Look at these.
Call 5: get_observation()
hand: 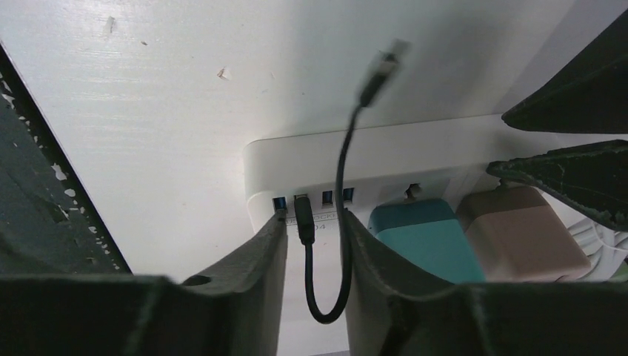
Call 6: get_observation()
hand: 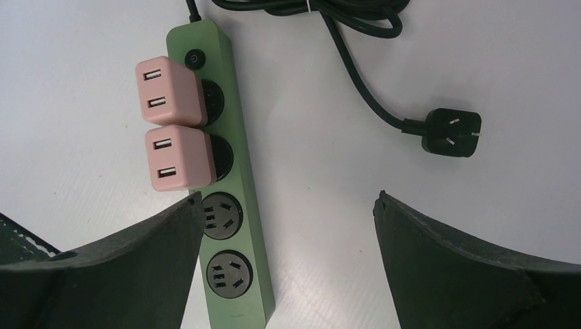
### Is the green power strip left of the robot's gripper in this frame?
yes

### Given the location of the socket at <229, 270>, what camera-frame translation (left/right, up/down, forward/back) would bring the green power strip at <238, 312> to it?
left 0.007 meters, up 0.032 meters, back 0.001 meters

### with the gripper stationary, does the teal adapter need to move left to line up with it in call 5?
yes

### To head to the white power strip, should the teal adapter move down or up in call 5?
up

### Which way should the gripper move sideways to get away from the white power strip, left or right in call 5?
left

